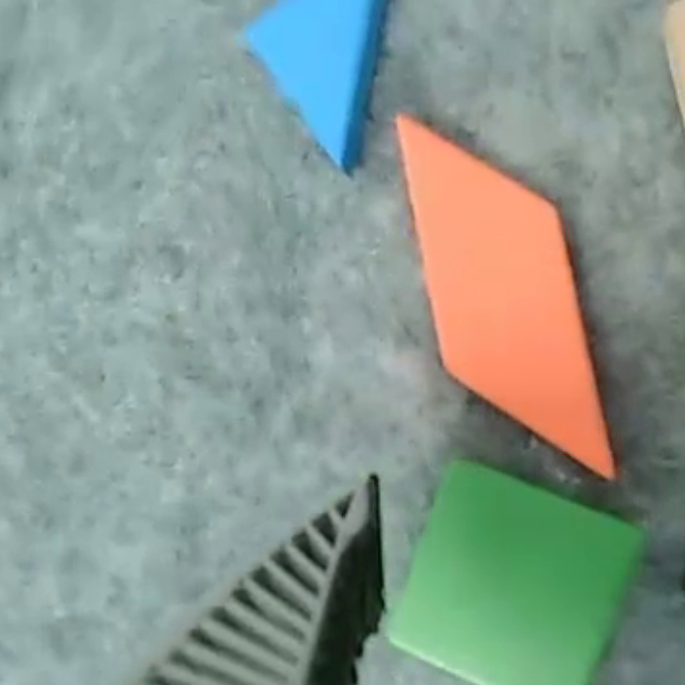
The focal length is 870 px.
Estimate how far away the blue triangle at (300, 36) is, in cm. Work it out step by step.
True span ≈ 2.5 cm
Opposite edges: (247, 27), (376, 50)
Span in pixels = √((376 - 247)² + (50 - 27)²) = 131 px
Depth = focal length × true span / span in pixels = 870 × 2.5 / 131 = 16.6 cm
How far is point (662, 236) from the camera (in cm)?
15.6
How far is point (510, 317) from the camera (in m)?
0.151
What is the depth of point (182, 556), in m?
0.168
